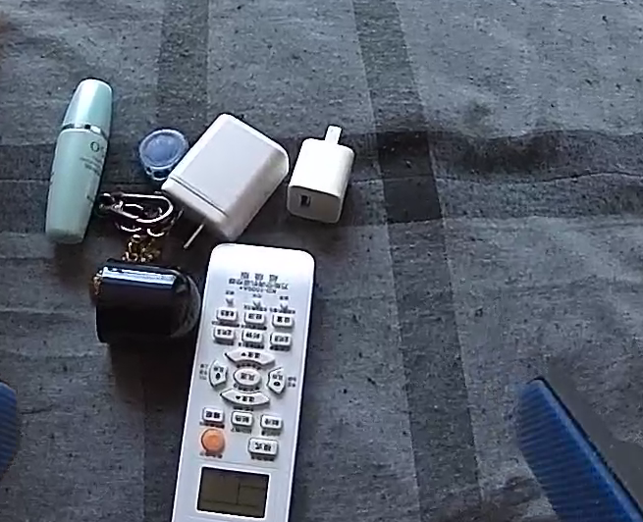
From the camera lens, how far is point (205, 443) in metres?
0.23

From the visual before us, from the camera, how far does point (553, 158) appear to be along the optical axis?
0.32 metres

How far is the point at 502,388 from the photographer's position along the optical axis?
26.7 cm

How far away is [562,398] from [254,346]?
16.3 centimetres

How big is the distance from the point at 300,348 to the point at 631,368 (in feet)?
0.53

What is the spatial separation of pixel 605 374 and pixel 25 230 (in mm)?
290

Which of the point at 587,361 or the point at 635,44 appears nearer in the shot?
the point at 587,361

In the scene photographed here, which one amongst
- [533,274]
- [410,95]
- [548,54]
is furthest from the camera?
[548,54]

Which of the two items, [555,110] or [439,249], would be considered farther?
[555,110]

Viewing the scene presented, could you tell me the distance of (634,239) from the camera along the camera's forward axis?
29.5cm

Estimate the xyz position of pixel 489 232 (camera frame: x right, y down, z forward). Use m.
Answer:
(0.084, -0.013, 0.294)

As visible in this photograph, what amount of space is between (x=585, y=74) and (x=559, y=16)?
0.05m

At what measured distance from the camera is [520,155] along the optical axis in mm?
315

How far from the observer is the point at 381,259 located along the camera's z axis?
11.25 inches

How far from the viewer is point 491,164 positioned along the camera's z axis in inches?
12.33

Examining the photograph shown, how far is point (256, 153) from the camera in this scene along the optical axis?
0.912 feet

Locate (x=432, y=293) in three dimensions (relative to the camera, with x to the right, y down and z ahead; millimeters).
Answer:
(52, 16, 281)

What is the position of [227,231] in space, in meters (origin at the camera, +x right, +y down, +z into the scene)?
(-0.042, -0.013, 0.271)

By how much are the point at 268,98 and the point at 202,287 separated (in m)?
0.11

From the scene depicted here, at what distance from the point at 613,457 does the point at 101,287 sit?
202mm

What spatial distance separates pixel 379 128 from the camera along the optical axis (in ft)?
1.02

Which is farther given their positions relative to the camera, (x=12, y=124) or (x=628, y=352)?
(x=12, y=124)

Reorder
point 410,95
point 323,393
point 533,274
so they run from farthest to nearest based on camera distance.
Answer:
point 410,95
point 533,274
point 323,393
